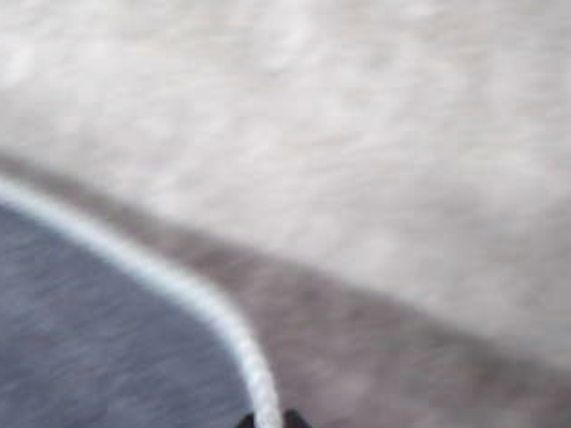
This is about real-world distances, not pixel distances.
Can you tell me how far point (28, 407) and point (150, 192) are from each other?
55mm

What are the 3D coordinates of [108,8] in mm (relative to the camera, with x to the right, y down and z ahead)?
(-42, -49, 196)

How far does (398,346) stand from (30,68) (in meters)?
0.124

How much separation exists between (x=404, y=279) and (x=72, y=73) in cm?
10.3

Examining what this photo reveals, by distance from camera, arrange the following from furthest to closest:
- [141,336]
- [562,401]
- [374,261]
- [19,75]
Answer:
1. [19,75]
2. [141,336]
3. [374,261]
4. [562,401]

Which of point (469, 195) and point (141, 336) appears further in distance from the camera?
point (141, 336)

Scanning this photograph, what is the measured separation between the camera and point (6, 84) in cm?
21.2

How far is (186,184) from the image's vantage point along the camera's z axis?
0.171 meters

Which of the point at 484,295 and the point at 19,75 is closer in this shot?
the point at 484,295

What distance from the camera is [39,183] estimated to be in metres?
0.196

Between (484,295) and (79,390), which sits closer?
(484,295)

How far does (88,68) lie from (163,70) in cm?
2.4

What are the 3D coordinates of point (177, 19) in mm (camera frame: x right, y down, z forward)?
(-24, -43, 182)

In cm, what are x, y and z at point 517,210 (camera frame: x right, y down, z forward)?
(3.7, -0.1, 13.1)

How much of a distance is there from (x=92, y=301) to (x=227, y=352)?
3.9 centimetres

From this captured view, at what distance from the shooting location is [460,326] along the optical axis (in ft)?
0.434

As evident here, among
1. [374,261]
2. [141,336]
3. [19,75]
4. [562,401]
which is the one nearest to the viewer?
[562,401]

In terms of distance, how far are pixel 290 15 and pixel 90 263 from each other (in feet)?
0.225

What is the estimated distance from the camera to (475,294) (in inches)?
5.21

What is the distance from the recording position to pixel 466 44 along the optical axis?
0.469ft

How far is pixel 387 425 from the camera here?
13.5 cm

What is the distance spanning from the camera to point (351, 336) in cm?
14.2

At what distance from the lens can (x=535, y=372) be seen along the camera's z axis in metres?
0.124
